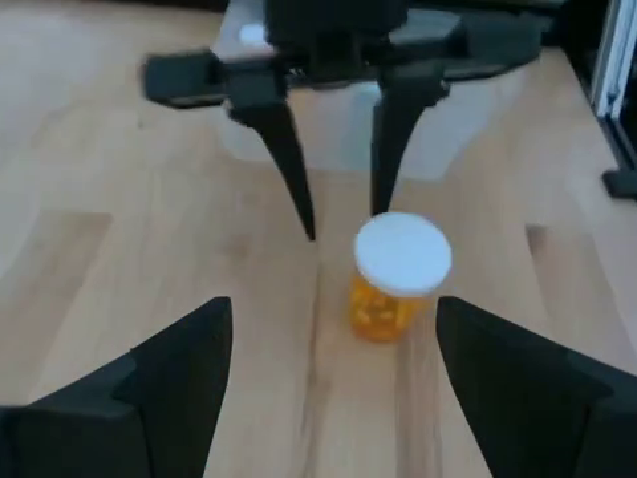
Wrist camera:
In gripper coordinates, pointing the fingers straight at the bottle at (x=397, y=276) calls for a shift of 3.4 cm to the right and 2.5 cm down.
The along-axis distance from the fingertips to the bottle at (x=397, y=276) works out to 8.0 cm.
